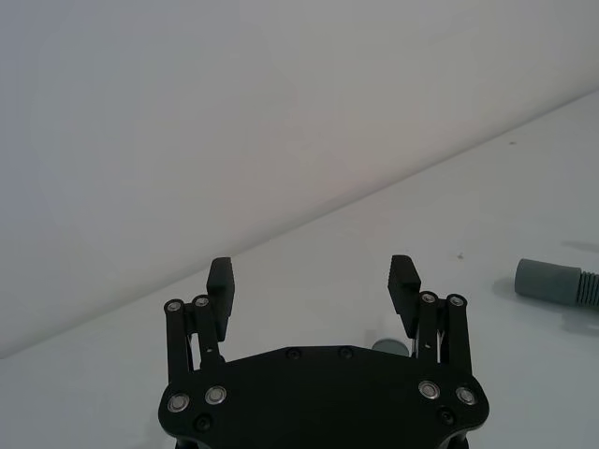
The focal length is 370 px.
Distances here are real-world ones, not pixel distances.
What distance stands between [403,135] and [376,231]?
0.166 meters

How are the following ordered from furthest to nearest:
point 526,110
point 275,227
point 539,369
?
point 526,110
point 275,227
point 539,369

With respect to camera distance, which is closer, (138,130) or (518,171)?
(138,130)

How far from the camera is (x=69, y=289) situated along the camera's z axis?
34.9 cm

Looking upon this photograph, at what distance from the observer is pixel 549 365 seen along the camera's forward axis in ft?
0.779

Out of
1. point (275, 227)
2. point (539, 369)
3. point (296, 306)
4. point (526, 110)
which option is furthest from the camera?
point (526, 110)

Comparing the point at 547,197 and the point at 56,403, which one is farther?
the point at 547,197

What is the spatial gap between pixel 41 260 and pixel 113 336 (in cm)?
9.6

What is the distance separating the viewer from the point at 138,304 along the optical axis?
0.355 metres

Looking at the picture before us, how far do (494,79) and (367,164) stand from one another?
0.244 metres

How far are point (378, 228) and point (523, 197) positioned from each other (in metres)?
0.177

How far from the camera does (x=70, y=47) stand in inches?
10.89

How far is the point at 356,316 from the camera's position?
0.296 metres

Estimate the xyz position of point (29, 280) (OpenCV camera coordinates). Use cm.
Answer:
(-24.3, 4.9, 32.9)

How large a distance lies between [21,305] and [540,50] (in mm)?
748

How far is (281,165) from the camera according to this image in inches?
16.30

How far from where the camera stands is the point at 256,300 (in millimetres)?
331

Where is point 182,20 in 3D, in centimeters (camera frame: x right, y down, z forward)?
(-9.9, -17.4, 30.9)

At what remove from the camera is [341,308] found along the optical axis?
0.307 m

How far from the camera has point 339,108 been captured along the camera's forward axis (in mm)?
423

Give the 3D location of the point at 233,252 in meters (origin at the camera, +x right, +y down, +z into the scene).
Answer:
(-0.076, 0.030, 0.432)

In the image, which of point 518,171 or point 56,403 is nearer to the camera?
point 56,403

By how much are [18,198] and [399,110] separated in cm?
41.9
